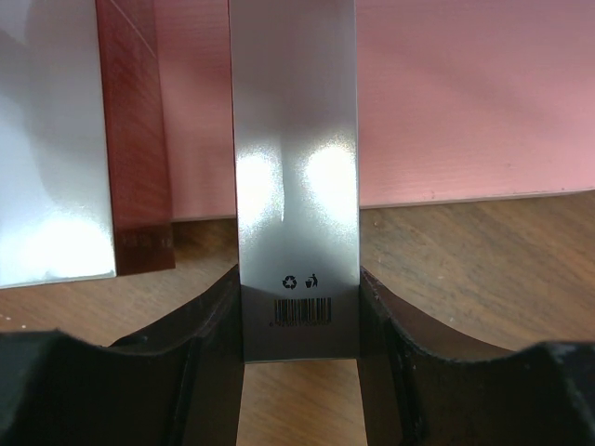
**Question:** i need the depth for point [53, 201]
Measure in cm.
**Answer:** 11.7cm

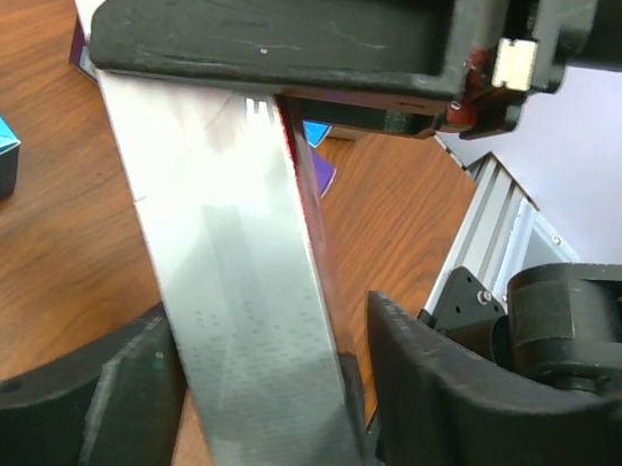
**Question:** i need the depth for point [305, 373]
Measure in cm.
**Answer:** 11.1cm

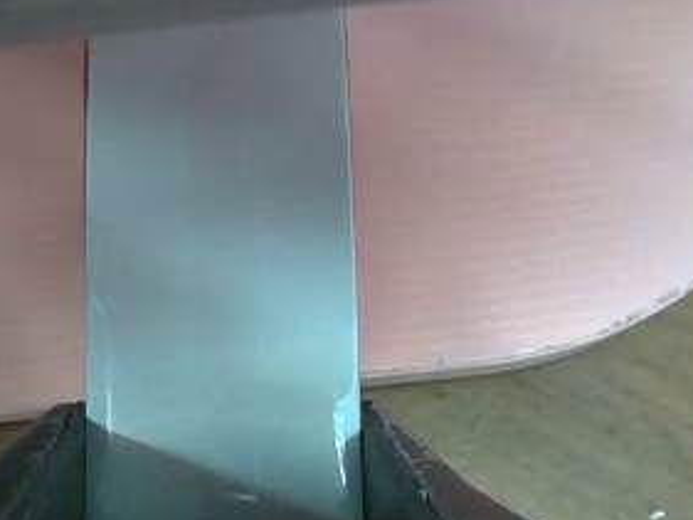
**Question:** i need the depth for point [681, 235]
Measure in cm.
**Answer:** 20.4cm

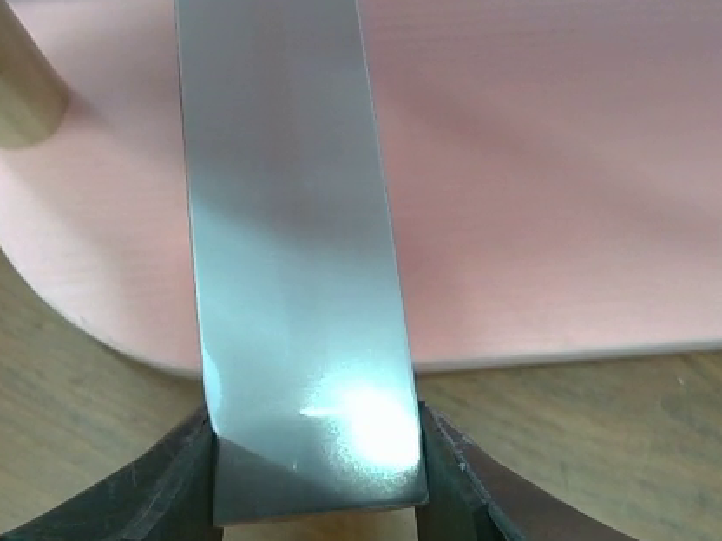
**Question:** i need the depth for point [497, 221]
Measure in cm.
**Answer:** 20.0cm

